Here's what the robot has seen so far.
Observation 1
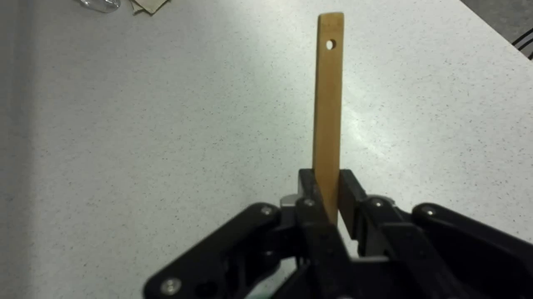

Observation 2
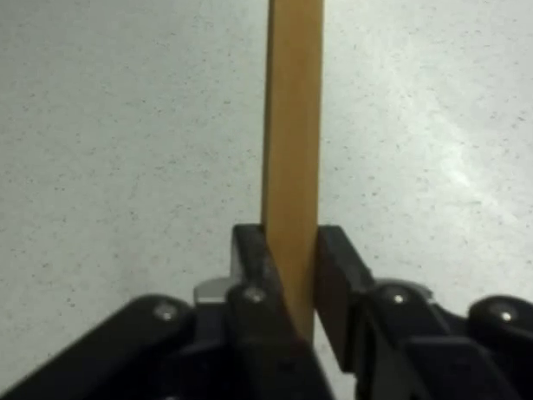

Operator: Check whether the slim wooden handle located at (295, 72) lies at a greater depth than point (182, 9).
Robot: no
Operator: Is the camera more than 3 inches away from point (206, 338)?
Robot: yes
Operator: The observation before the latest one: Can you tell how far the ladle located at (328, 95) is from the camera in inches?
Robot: 6.2 inches
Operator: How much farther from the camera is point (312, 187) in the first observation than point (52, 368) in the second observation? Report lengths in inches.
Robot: 1.7 inches
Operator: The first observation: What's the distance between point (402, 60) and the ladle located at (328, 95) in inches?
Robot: 10.1 inches
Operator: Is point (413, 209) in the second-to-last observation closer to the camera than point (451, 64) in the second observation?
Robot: yes
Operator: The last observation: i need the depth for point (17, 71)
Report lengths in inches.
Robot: 16.7 inches
